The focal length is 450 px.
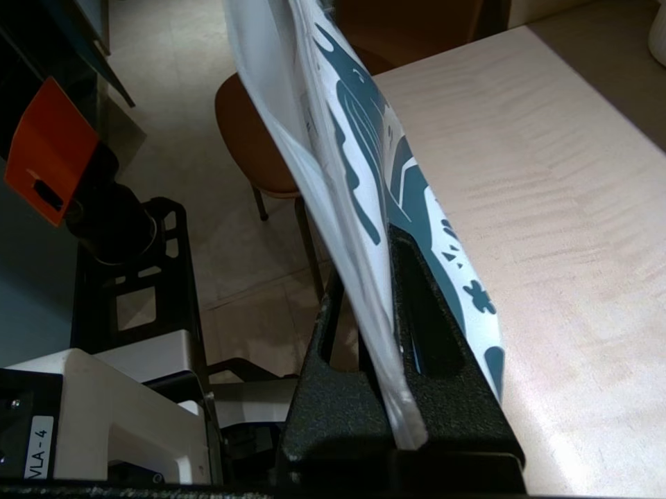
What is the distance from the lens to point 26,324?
1.057m

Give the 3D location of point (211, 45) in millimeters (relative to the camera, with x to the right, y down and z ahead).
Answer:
(-564, -956, 2082)

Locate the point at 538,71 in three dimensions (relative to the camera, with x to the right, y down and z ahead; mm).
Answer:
(186, -162, 399)

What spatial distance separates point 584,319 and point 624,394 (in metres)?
0.047

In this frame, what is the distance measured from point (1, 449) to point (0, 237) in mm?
909

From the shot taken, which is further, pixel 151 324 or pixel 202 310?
pixel 202 310

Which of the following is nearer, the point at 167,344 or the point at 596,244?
the point at 596,244

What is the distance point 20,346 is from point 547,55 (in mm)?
1274

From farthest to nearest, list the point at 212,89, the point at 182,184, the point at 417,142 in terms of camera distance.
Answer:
the point at 212,89 → the point at 182,184 → the point at 417,142

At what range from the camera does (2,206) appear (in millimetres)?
993

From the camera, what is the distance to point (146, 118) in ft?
6.144

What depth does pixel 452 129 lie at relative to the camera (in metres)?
0.379

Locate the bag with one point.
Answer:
(343,103)

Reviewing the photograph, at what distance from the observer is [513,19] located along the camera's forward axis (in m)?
0.436

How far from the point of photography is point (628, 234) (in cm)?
29.7

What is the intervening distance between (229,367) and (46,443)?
2.216 feet

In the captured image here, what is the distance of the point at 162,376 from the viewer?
0.498 meters

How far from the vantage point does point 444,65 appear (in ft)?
1.402
